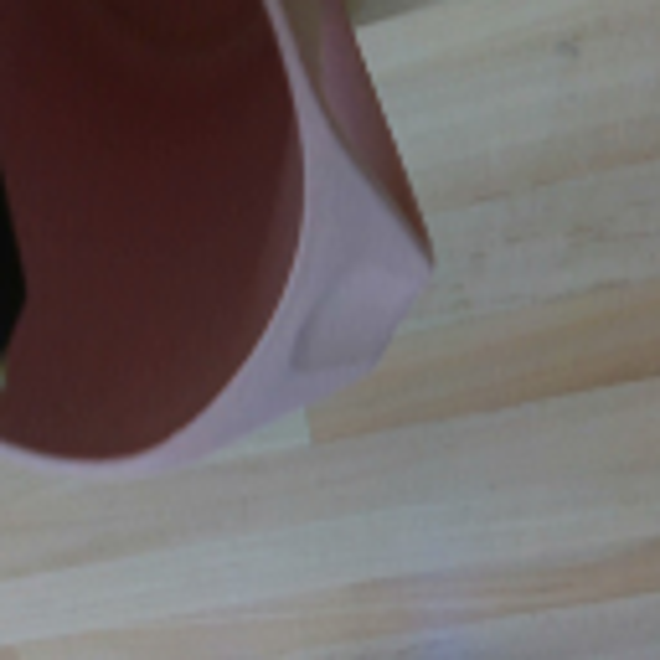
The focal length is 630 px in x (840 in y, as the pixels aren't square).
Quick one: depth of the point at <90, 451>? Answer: 11.0 centimetres
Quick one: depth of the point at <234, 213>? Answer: 14.5 centimetres
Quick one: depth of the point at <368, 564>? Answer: 29.7 centimetres
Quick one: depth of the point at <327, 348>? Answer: 11.7 centimetres
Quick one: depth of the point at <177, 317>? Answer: 13.0 centimetres
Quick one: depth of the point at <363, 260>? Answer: 10.9 centimetres
